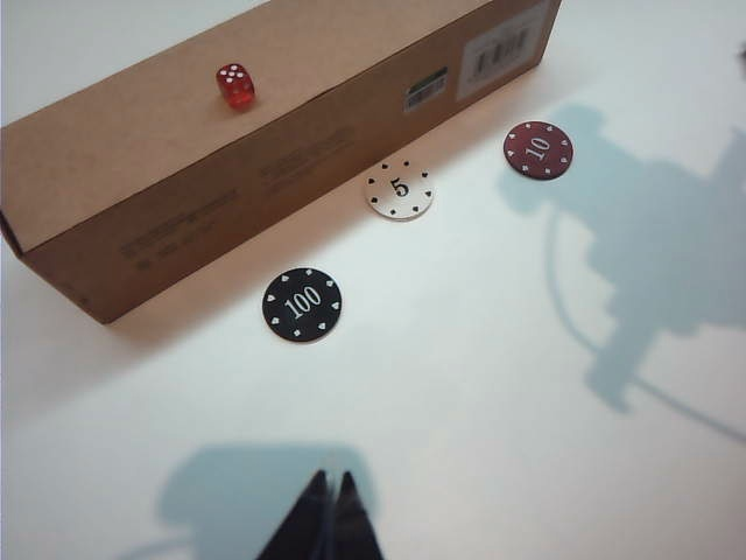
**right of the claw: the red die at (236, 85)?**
No

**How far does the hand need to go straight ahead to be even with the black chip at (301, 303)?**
Roughly 16 cm

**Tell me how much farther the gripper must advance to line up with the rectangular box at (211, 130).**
Roughly 16 cm

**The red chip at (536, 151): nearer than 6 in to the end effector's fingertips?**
No

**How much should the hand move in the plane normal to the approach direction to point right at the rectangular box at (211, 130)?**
6 cm left, 3 cm up

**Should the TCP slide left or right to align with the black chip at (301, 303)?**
Left

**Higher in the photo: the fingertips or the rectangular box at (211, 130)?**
The rectangular box at (211, 130)

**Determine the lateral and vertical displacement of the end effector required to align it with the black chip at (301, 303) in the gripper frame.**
3 cm left, 6 cm down

